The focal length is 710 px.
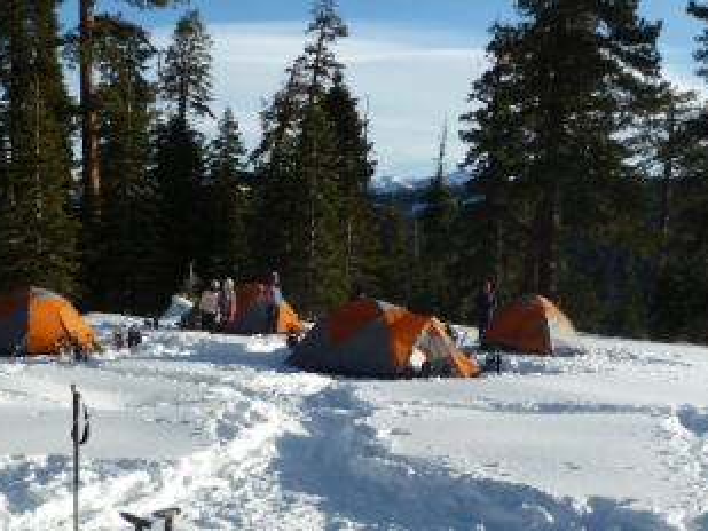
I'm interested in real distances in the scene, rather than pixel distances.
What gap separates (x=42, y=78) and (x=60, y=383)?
1896cm

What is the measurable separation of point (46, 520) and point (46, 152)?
21.1 m

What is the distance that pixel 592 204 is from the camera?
21921 mm

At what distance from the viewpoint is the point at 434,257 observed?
92.3 feet

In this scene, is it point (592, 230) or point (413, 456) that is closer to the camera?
point (413, 456)

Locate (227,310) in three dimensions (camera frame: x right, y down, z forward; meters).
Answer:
(-3.00, 1.06, 16.45)

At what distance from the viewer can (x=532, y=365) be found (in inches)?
533

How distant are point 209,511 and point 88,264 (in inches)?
928

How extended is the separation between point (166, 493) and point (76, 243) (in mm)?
22825

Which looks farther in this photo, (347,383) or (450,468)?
(347,383)

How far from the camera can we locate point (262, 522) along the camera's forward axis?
16.7 ft

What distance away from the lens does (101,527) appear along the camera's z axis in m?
4.73

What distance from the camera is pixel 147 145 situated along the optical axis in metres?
29.6

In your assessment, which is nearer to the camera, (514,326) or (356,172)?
(514,326)

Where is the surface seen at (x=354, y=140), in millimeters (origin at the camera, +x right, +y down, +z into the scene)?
(-108, -6947, 39749)

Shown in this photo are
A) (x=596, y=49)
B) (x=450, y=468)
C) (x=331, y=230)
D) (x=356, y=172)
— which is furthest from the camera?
(x=356, y=172)

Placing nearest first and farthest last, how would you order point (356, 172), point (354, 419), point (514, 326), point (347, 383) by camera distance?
point (354, 419) < point (347, 383) < point (514, 326) < point (356, 172)

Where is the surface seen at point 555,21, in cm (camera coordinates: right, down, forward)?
(568, -701, 2131)

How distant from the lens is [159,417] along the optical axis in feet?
24.4

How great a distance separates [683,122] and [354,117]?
1978cm

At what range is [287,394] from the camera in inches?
375

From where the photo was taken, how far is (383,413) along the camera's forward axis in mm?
8431

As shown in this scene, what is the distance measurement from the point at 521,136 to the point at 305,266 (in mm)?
9879
